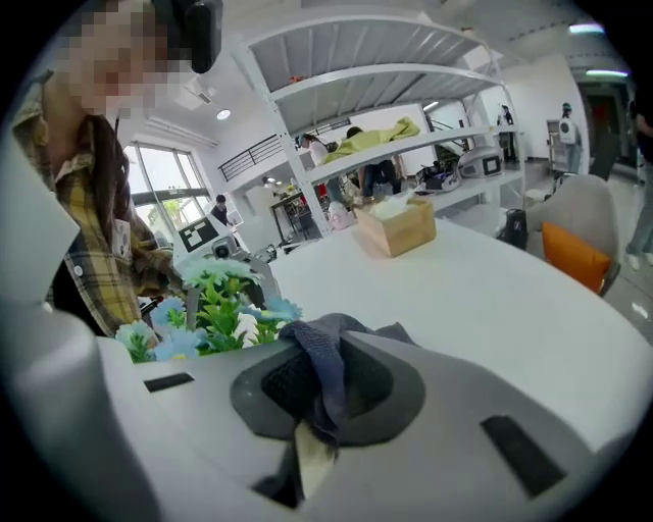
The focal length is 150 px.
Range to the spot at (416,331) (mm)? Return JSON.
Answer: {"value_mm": 161}
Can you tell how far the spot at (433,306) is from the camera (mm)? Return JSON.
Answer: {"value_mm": 179}
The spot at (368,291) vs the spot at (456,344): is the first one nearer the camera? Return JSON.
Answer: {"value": false}
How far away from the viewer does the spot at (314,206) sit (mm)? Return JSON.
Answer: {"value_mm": 714}
